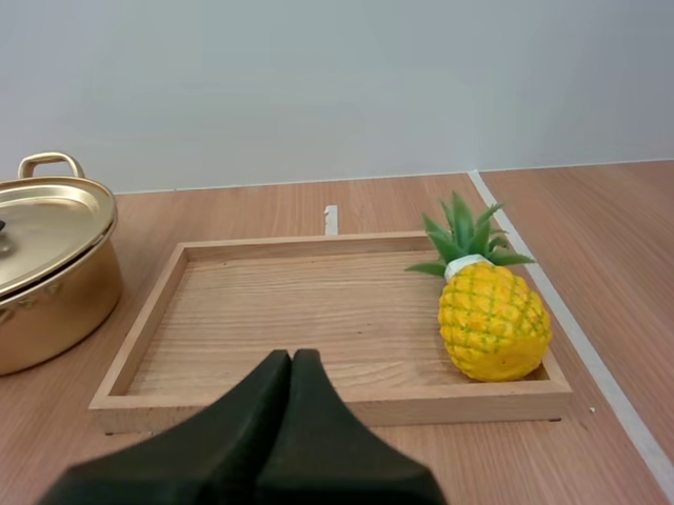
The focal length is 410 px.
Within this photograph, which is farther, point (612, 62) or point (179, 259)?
point (612, 62)

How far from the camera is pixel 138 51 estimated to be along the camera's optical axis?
0.385 meters

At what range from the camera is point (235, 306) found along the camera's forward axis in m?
0.303

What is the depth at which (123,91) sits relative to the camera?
0.408 meters

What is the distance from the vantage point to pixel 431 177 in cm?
47.1

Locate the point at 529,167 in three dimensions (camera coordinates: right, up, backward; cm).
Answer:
(22.0, 10.3, -47.1)

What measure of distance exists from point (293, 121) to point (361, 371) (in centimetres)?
28.9

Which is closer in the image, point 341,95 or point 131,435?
point 131,435

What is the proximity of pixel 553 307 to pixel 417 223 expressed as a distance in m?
0.146

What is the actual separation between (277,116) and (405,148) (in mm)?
144

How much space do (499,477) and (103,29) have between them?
0.469 metres

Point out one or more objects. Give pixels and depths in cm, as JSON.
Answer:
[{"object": "green leafy crown", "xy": [461, 229], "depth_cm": 27.2}, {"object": "rectangular light wooden tray", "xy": [305, 316], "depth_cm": 29.0}]

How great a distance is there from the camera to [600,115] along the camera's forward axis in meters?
0.433

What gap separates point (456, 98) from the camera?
0.418m

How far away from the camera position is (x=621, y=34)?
0.383m

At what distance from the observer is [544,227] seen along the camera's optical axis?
37.5 centimetres

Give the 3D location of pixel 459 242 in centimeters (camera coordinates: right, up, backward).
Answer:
(7.9, 0.9, -26.9)

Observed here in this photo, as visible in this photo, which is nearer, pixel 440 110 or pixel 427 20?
pixel 427 20
